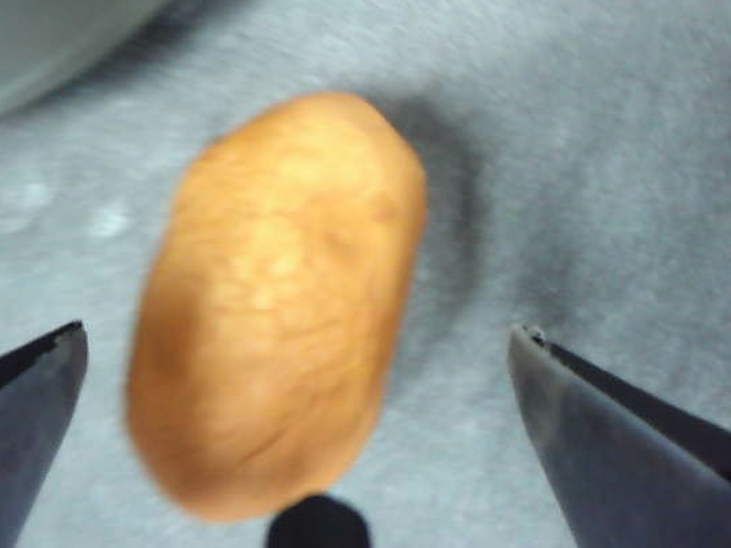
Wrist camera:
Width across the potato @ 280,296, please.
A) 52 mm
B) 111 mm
A
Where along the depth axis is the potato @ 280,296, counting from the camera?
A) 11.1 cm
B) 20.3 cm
A
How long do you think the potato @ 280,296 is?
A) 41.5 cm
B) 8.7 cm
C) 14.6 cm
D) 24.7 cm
B
